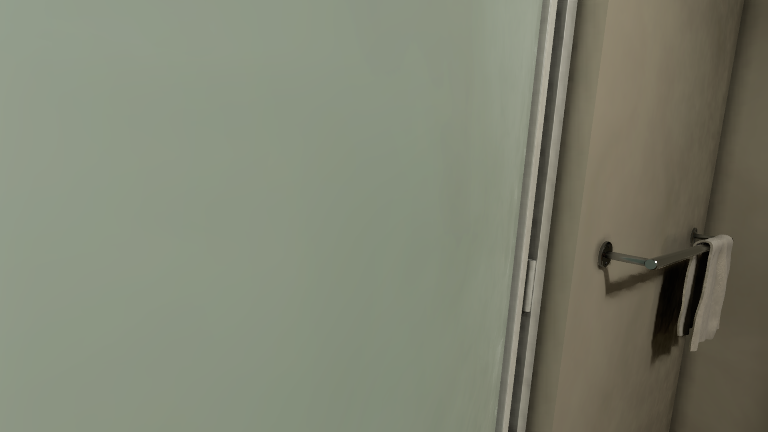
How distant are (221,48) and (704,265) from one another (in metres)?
1.14

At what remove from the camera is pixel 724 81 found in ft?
3.25

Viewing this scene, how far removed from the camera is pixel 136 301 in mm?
69

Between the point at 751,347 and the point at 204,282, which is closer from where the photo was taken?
the point at 204,282

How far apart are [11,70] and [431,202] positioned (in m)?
0.17

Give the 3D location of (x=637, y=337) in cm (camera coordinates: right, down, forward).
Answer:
(60.0, 28.7, 81.7)

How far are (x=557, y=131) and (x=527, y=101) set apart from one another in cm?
13.1

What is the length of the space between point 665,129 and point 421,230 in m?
0.82

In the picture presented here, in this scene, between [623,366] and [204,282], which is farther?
[623,366]

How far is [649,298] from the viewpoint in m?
0.83

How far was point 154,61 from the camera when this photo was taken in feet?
0.22

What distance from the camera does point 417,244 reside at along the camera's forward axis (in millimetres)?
191

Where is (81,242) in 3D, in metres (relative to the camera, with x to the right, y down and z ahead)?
(-0.053, 0.005, 0.060)

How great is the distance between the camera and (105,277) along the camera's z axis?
6.4 centimetres

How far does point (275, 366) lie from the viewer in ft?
0.34

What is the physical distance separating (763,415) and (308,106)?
5.065 ft

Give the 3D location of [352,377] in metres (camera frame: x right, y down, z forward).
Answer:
(-0.013, 0.068, 0.146)

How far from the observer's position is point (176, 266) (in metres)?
0.07

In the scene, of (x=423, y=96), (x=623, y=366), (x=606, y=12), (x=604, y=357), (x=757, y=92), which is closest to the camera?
(x=423, y=96)

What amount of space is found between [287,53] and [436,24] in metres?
0.11

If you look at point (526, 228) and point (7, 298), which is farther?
point (526, 228)

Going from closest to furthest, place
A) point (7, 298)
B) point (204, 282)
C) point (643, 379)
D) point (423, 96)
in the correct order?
point (7, 298) < point (204, 282) < point (423, 96) < point (643, 379)

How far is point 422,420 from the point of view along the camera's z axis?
233 millimetres
